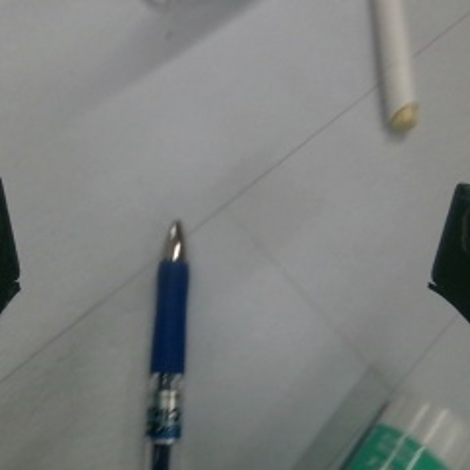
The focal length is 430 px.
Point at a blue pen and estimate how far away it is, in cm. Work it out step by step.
Position in the image: (171, 304)
Endpoints: (153, 345), (184, 346)
Apparent size = √((184 - 153)² + (346 - 345)²) = 31 px
Real size ≈ 1.0 cm
Depth = focal length × real size / apparent size = 430 × 1.0 / 31 = 13.9 cm
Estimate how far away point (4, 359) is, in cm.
14.1
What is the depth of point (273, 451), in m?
0.141
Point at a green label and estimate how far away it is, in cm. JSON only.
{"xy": [390, 451], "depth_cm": 12.7}
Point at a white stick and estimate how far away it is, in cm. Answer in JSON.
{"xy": [390, 22], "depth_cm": 20.2}
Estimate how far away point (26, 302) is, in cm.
14.7
